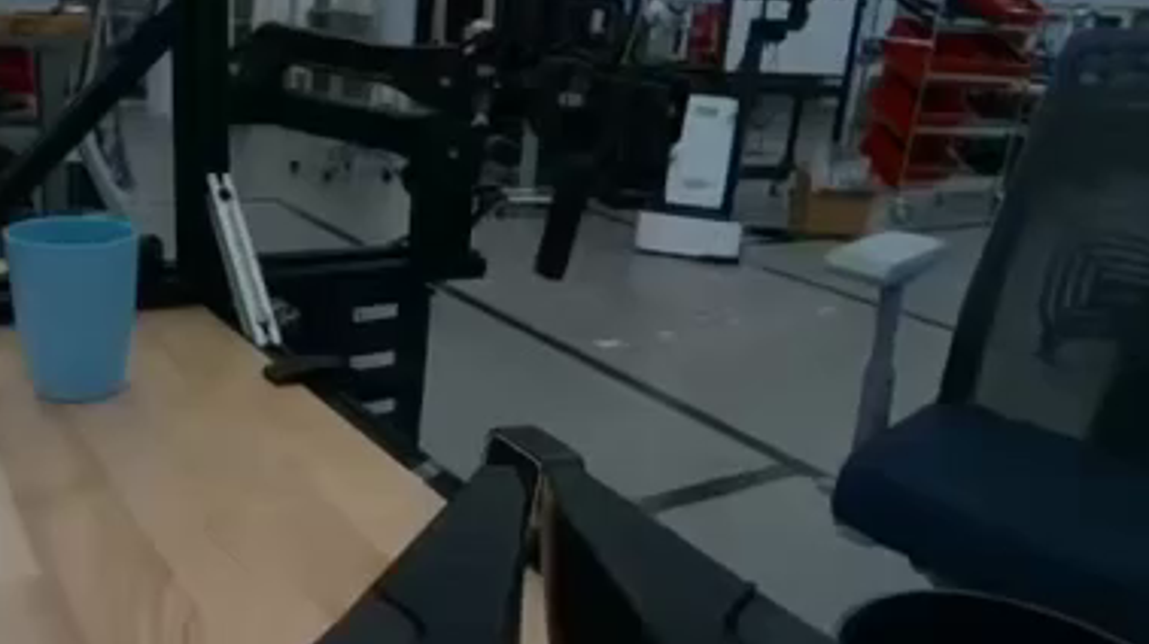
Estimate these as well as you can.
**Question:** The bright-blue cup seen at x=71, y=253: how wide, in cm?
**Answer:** 7.3

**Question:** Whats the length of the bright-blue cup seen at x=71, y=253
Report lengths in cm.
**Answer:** 12.5

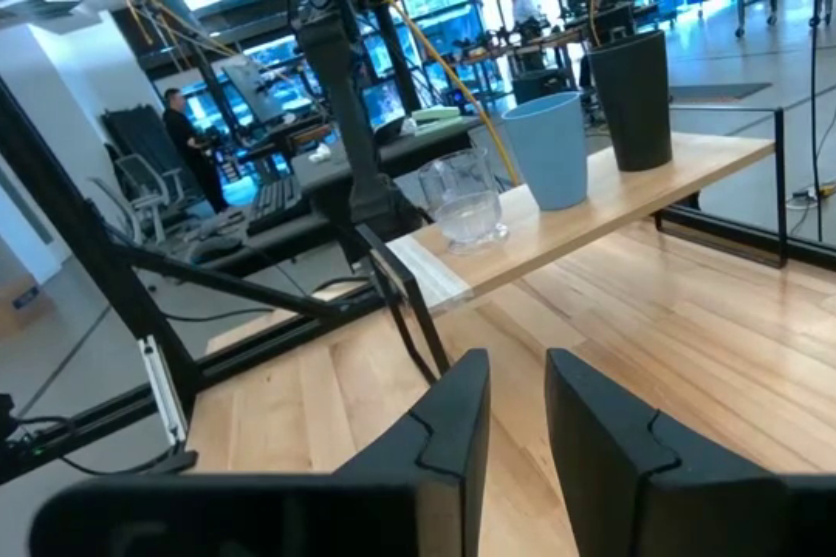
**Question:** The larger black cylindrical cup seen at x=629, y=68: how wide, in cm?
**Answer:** 6.7

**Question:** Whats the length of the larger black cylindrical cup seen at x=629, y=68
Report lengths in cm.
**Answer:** 13.3

